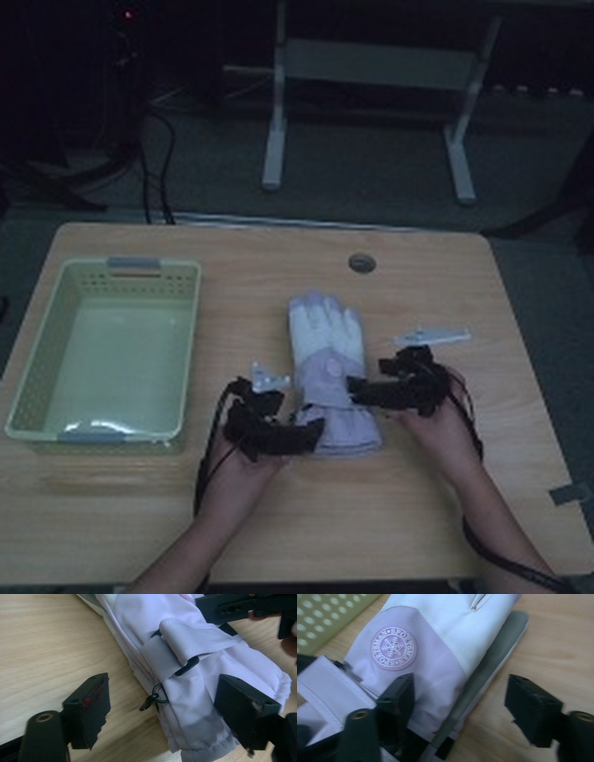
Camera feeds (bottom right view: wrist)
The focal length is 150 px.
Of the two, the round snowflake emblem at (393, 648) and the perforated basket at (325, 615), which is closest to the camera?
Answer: the round snowflake emblem
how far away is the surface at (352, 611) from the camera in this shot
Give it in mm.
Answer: 252 mm
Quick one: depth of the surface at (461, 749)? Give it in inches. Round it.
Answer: 5 in
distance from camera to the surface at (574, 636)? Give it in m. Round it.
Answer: 0.15 m
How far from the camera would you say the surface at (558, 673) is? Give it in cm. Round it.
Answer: 13 cm
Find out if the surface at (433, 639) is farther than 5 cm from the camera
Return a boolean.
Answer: true
